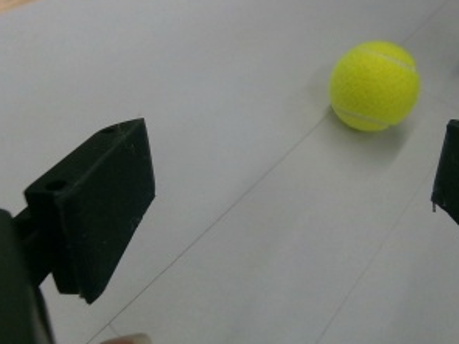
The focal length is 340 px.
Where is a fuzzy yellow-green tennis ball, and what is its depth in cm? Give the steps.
Pixel: (374, 81)
Edge pixels: (331, 86), (419, 86)
Size in the image = 419 − 331 = 88 px
Real size ≈ 6.2 cm
Depth = focal length × real size ÷ size in the image = 340 × 6.2 ÷ 88 = 24.0 cm
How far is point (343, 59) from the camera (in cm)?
24.6
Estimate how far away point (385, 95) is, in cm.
22.9
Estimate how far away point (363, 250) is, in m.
0.22
